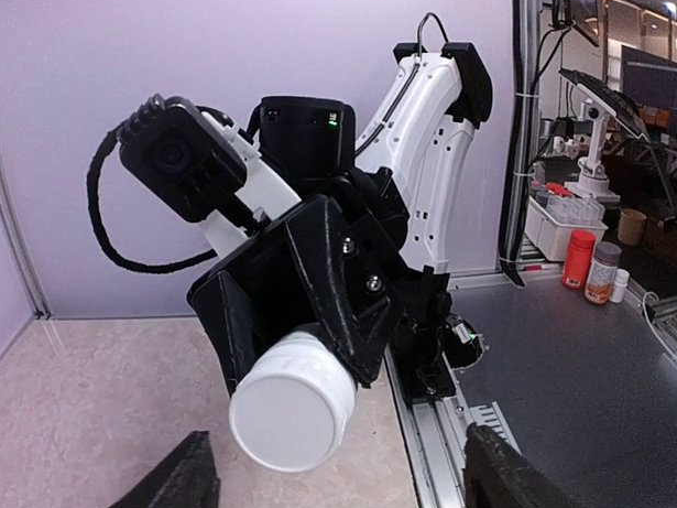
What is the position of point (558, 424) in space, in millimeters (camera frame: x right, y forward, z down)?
(277, 402, 213)

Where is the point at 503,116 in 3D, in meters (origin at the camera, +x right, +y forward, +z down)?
(0.295, 0.623, -0.245)

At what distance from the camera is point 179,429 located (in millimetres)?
433

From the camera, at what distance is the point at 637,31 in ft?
9.960

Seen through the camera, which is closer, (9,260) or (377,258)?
(377,258)

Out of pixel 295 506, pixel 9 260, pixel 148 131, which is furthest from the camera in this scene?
pixel 9 260

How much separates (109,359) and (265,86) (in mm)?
513

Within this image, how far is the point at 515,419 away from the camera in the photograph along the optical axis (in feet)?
1.383

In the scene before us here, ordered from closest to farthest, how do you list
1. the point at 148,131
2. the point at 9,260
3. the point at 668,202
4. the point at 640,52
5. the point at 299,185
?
the point at 148,131, the point at 299,185, the point at 9,260, the point at 668,202, the point at 640,52

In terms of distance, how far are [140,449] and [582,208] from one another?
89.5 cm

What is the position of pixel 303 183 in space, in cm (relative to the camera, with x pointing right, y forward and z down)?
(-2.2, 23.8, -4.4)

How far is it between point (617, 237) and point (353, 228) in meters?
3.402

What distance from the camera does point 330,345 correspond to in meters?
0.107

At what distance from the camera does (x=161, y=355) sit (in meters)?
0.563

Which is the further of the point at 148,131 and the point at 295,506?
the point at 295,506

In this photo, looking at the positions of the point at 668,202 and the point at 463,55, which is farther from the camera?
the point at 668,202

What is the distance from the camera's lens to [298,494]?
357mm

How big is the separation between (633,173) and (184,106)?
4.269 metres

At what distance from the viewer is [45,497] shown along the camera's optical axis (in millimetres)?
308

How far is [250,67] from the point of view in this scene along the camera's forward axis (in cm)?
56.2

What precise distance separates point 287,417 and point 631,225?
3399 millimetres

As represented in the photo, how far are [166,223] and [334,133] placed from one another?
0.531 m

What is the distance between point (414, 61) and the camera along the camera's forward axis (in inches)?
14.68
